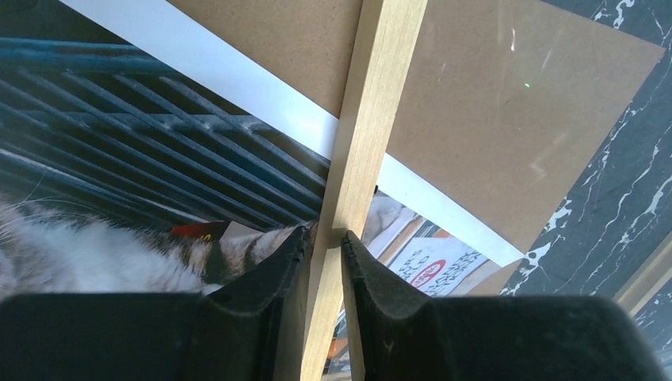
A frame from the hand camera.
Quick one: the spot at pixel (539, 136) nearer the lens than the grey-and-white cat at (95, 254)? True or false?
False
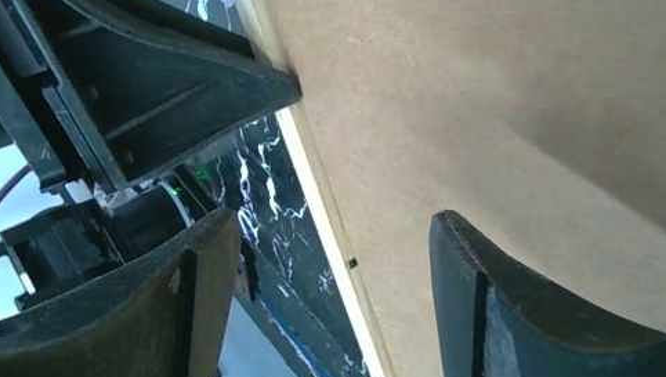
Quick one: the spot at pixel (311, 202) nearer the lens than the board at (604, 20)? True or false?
False
